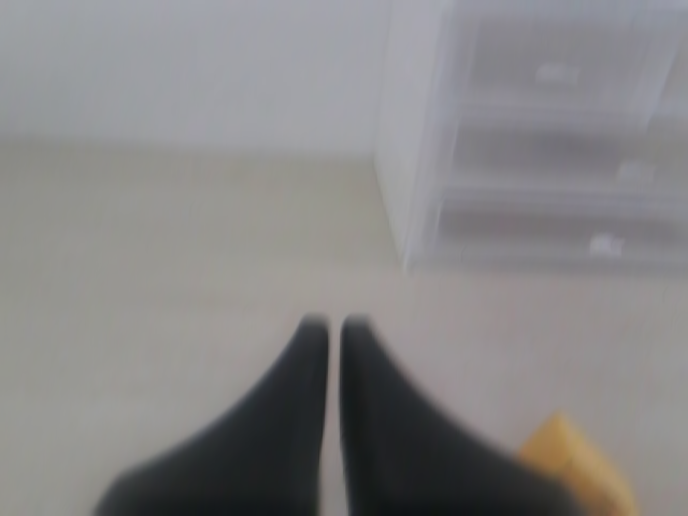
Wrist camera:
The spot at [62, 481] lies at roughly 11.6 in from the camera.
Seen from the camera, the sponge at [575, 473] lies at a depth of 10.9 in.
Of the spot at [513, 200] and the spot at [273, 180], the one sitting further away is the spot at [273, 180].
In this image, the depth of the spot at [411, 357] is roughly 15.6 in.
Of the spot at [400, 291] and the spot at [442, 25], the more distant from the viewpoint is the spot at [400, 291].
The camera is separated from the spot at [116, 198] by 22.3 in.
